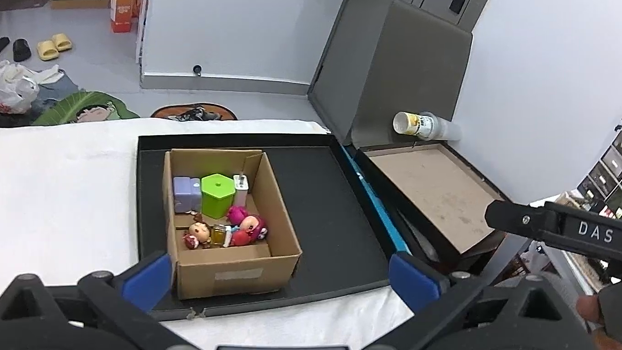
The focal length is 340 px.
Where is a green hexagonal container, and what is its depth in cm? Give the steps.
Position in the image: (218, 193)
Edges: (201, 197), (234, 197)
Apparent size = 234 - 201 = 33 px
Real size ≈ 5.1 cm
Depth = focal length * real size / apparent size = 340 * 5.1 / 33 = 52.5 cm
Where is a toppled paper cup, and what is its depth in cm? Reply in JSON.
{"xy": [421, 124], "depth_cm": 91.9}
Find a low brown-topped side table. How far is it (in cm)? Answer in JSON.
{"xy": [437, 188], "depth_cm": 83.4}
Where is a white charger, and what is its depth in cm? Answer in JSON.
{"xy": [241, 186], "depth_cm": 54.1}
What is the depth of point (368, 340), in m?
0.45
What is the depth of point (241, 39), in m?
1.60
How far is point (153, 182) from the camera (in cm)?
57.2
